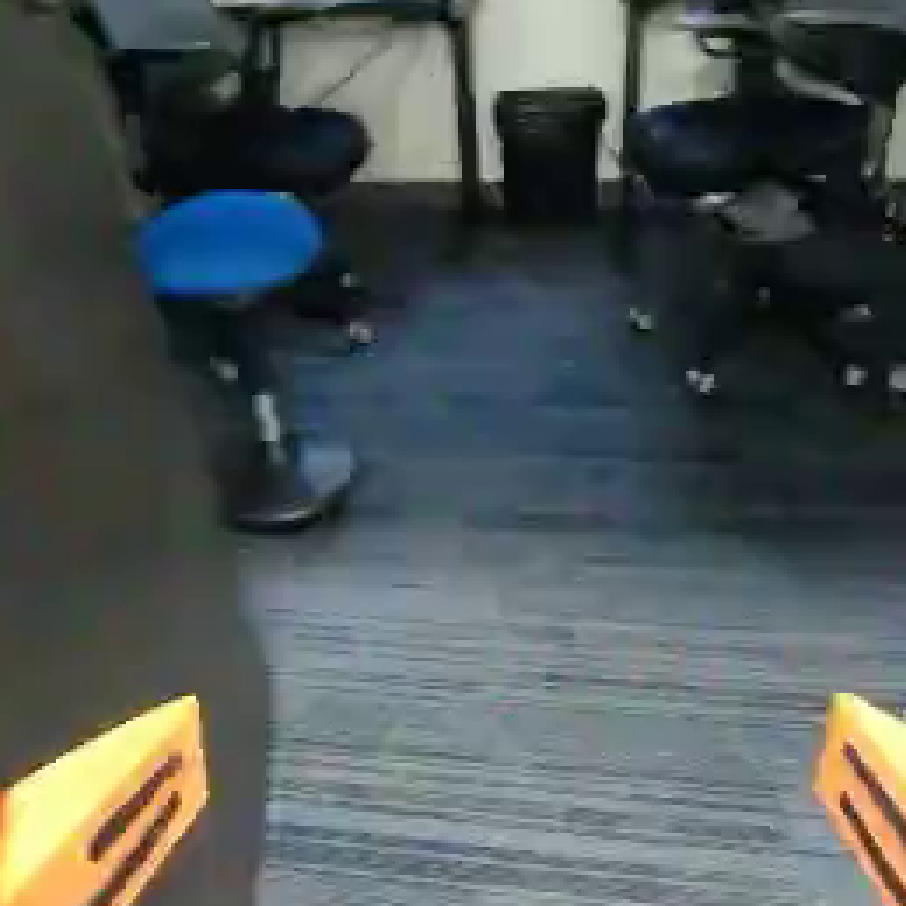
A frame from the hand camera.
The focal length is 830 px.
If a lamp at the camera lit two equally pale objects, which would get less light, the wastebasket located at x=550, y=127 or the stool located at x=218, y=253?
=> the wastebasket
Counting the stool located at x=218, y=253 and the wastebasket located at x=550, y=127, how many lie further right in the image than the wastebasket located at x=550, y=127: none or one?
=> none
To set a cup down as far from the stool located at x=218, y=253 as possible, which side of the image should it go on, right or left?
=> right
